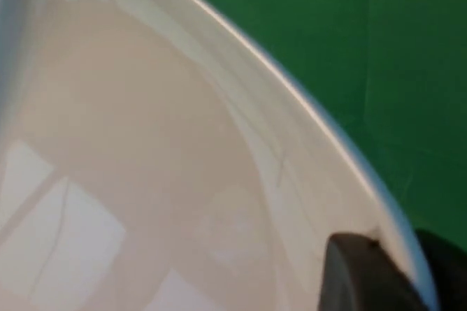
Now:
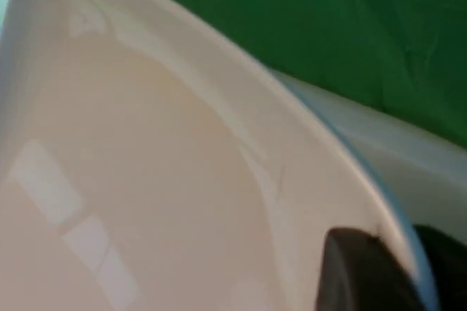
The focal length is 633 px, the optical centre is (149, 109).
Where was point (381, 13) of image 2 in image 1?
[366, 148]
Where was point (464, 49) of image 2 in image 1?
[432, 186]
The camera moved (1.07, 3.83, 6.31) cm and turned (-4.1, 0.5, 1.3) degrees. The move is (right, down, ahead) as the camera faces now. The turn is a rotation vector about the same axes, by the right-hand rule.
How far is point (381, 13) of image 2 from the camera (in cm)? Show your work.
Same point in image 1: (366, 148)
Lens distortion: small
Corrected for the turn = (366, 148) rotated by (4.1, -0.5, -1.3) degrees = (360, 98)
Disparity in y = 98 - 13 = 85 px
Pixels from centre = 98 - 109 = -11 px
Depth = (focal length · move down - pixels from centre · move ahead) / disparity = (633 · 3.83 - (-11) · 6.31) / 85 = (2424.39 - (-69.41)) / 85 = 2493.8 / 85 = 29.3 cm
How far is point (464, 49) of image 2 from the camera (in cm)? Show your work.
Same point in image 1: (432, 186)
Lens distortion: small
Corrected for the turn = (432, 186) rotated by (4.1, -0.5, -1.3) degrees = (425, 134)
Disparity in y = 134 - 49 = 85 px
Pixels from centre = 134 - 109 = 25 px
Depth = (focal length · move down - pixels from centre · move ahead) / disparity = (633 · 3.83 - 25 · 6.31) / 85 = (2424.39 - 157.75) / 85 = 2266.64 / 85 = 26.7 cm
